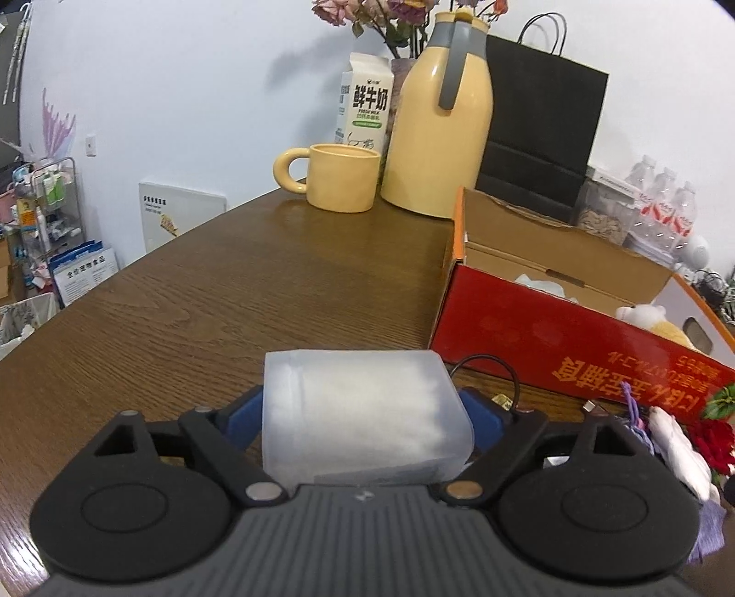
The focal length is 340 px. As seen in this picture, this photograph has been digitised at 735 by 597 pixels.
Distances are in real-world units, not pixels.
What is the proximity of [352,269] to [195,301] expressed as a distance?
0.141 meters

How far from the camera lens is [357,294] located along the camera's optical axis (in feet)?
0.910

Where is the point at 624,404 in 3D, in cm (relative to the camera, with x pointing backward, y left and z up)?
(-19.9, -19.8, -7.5)

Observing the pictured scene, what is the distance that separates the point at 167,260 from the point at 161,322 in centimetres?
9.3

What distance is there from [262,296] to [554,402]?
0.743ft

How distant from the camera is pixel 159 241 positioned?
3.401ft

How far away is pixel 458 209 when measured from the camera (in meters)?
0.278

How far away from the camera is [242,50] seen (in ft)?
2.100

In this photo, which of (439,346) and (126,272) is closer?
(439,346)

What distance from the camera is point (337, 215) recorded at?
16.47 inches

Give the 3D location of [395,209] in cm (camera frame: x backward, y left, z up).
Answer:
(-47.5, -4.3, 13.8)

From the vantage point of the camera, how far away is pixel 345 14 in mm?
389

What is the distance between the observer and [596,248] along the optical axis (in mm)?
349

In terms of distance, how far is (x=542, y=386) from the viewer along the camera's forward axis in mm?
208

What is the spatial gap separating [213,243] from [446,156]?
0.314 m

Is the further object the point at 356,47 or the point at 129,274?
the point at 356,47

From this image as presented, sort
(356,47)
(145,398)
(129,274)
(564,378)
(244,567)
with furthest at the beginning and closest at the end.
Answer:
(356,47), (129,274), (564,378), (145,398), (244,567)
